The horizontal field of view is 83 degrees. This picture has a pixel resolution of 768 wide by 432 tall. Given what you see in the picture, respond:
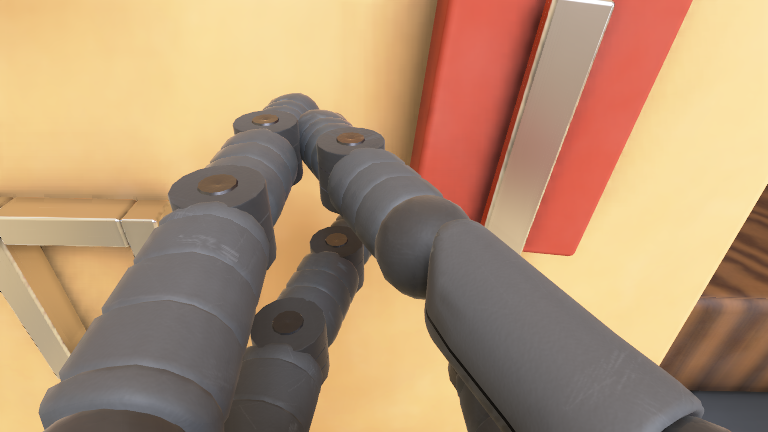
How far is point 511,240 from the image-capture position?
183 mm

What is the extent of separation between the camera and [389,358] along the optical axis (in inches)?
11.76

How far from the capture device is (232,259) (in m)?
0.067

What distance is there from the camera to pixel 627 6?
0.466 feet

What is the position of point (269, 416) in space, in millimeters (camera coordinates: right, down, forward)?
(-22, 38, 82)

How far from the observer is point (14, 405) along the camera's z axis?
334 millimetres

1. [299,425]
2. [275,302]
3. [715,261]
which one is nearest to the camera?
[299,425]

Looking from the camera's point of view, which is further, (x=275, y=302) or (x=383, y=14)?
(x=383, y=14)

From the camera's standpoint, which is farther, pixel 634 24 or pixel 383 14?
pixel 383 14

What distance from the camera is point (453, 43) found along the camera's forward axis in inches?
5.86

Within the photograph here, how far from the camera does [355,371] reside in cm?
30.7

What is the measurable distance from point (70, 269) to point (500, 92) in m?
0.259

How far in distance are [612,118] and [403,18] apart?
0.091m

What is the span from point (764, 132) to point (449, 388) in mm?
240

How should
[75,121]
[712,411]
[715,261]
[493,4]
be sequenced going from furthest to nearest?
[712,411]
[715,261]
[75,121]
[493,4]

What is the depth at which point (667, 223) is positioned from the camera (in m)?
0.233

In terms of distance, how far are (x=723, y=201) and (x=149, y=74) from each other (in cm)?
28.7

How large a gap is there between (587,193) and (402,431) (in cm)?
25.9

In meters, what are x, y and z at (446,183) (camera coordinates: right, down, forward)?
(0.026, -0.014, 0.180)

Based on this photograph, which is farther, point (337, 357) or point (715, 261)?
point (337, 357)

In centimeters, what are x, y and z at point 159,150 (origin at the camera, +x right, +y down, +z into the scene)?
(-11.0, -3.2, 21.1)

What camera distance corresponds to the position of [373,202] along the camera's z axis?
0.082m

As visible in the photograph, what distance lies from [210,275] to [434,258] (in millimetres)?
33
